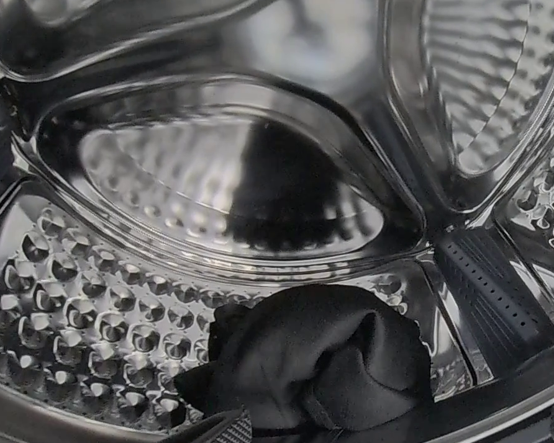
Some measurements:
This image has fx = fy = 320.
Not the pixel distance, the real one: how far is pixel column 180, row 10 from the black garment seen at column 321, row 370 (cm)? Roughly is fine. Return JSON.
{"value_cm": 23}
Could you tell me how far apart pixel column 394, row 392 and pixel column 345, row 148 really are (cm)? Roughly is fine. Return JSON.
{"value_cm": 18}
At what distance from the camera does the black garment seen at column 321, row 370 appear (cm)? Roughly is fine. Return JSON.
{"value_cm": 17}
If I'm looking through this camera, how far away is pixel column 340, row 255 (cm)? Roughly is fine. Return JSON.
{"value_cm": 35}
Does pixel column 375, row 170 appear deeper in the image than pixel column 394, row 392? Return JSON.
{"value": true}
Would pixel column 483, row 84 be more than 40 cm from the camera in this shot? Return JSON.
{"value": false}
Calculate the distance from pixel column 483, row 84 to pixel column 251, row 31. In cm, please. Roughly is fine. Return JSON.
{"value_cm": 19}
